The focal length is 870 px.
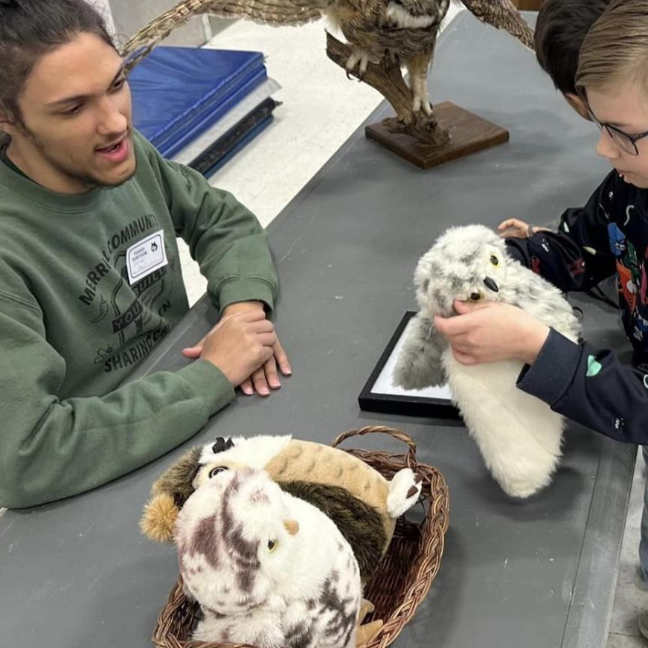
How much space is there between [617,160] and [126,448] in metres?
0.70

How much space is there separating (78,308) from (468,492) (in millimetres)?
633

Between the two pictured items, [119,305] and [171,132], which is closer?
[119,305]

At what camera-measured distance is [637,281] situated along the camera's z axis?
3.55 ft

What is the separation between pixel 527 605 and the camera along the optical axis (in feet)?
2.93

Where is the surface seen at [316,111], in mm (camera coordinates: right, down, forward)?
(-33, -950, 3840)

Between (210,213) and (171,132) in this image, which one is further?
(171,132)

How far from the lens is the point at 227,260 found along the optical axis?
1.46m

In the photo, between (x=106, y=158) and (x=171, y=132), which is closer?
(x=106, y=158)

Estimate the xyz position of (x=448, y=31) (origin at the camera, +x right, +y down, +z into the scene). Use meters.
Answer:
(0.36, -0.85, 2.46)

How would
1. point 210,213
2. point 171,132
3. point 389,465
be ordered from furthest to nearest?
1. point 171,132
2. point 210,213
3. point 389,465

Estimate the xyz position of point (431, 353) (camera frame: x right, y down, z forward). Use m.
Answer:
(0.13, 0.04, 1.07)

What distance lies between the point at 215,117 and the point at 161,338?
7.11 feet

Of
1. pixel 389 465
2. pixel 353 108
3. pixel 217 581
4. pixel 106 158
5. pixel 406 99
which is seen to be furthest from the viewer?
pixel 353 108

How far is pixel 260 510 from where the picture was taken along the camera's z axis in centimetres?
76

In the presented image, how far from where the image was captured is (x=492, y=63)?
7.36 feet

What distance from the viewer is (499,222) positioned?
5.05ft

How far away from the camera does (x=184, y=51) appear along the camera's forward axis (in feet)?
12.2

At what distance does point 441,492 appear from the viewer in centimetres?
95

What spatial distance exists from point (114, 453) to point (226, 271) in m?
0.41

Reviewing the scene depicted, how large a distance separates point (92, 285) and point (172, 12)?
0.55m

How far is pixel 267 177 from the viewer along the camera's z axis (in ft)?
11.1

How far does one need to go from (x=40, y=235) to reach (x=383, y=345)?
0.52 meters
